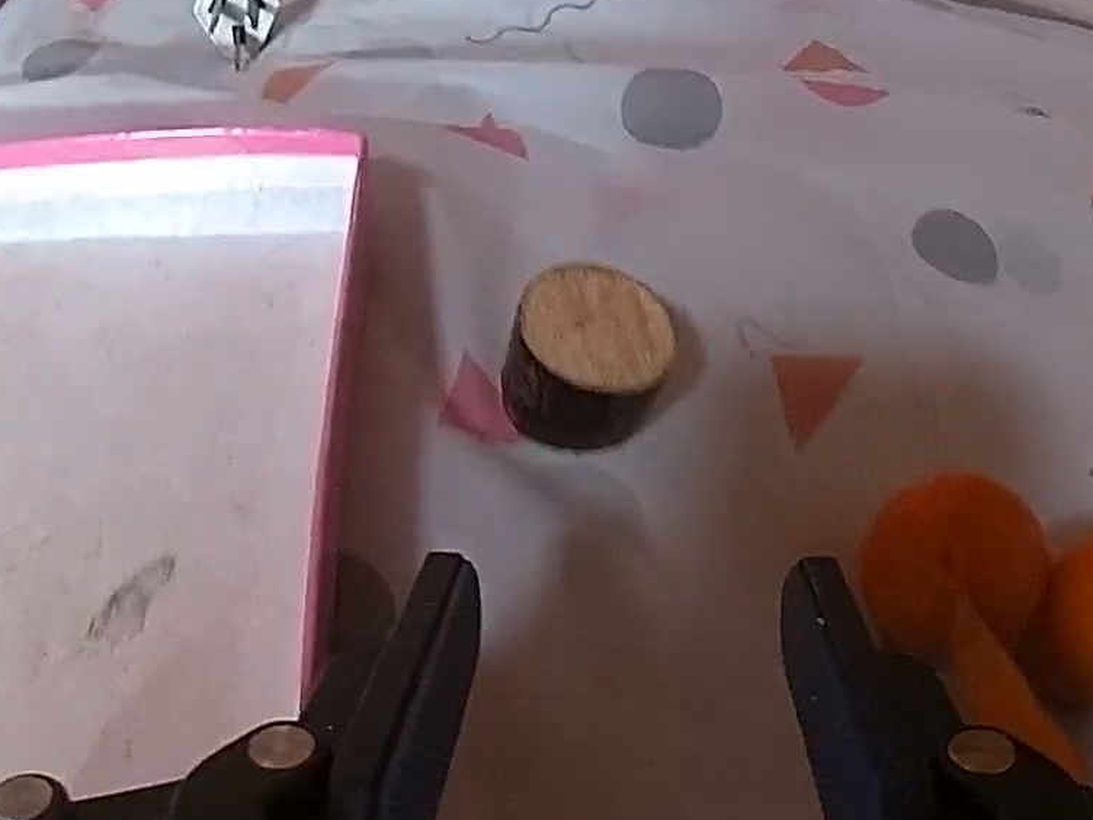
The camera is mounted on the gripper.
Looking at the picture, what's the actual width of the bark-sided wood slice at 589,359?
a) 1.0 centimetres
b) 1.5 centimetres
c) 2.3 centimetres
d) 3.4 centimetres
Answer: d) 3.4 centimetres
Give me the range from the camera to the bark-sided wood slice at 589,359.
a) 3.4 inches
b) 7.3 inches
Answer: b) 7.3 inches
